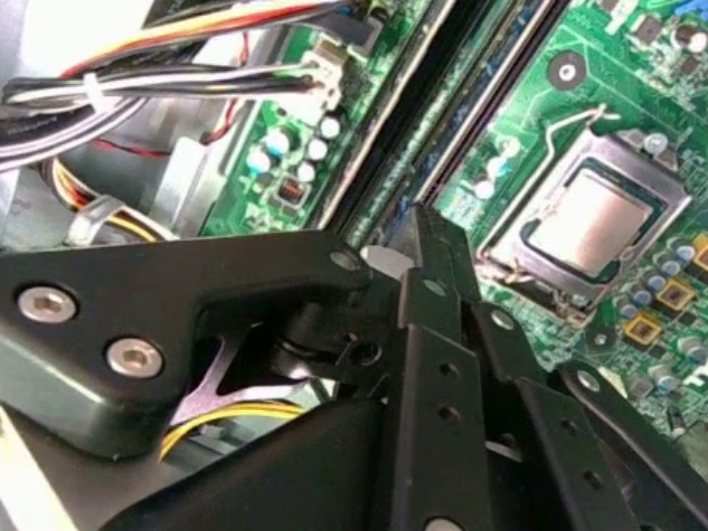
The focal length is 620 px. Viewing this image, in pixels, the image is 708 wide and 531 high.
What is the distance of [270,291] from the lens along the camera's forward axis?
10.2 cm

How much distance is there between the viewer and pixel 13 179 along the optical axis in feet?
0.607

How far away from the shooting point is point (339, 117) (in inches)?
7.85

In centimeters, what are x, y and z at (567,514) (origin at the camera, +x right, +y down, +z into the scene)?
(2.8, 3.2, 7.7)

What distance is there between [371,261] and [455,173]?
8.2 cm

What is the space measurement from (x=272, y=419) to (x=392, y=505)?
0.235 meters

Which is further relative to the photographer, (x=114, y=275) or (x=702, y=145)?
(x=702, y=145)

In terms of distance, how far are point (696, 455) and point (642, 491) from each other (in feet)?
0.603

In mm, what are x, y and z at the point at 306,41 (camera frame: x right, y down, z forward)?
(-14, -69, 192)

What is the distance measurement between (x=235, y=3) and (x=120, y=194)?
12.5cm

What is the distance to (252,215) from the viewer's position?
0.754 feet

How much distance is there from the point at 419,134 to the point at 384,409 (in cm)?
13.0

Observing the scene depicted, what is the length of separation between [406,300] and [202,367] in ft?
0.127

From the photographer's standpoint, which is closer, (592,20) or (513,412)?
(513,412)

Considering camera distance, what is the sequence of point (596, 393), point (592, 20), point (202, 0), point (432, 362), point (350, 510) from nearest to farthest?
point (350, 510) → point (432, 362) → point (596, 393) → point (202, 0) → point (592, 20)

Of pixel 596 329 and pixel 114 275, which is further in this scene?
pixel 596 329

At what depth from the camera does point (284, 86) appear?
0.171 m

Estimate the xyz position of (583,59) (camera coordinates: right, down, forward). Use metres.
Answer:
(0.072, -0.064, 0.190)

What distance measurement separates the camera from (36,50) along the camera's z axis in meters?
0.227

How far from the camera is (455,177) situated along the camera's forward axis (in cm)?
21.3

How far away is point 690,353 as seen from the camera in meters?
0.229

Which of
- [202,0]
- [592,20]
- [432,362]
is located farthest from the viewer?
[592,20]

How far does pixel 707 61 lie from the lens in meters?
0.186
